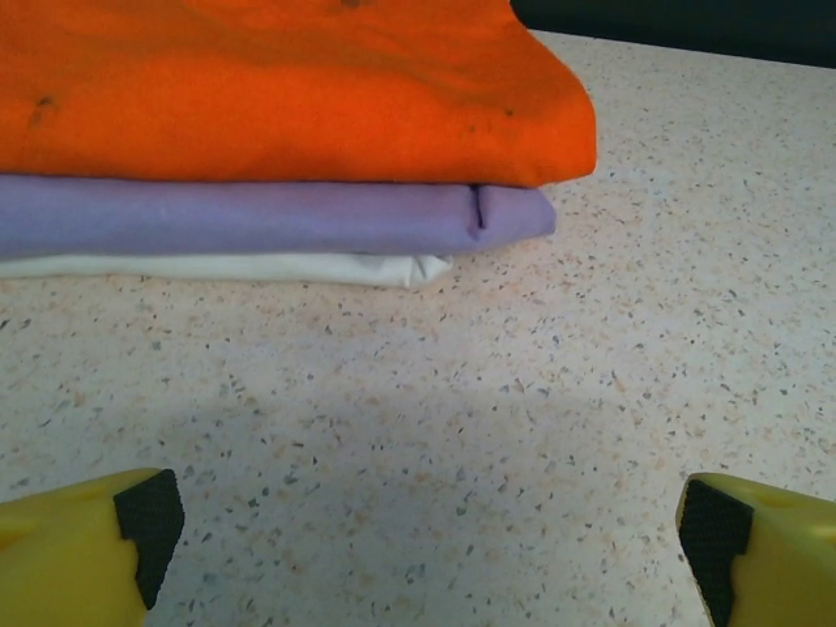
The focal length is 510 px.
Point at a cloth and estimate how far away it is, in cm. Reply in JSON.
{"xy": [50, 214], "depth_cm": 16.1}
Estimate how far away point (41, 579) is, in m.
0.063
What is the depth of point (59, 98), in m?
0.154
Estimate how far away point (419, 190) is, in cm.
19.7
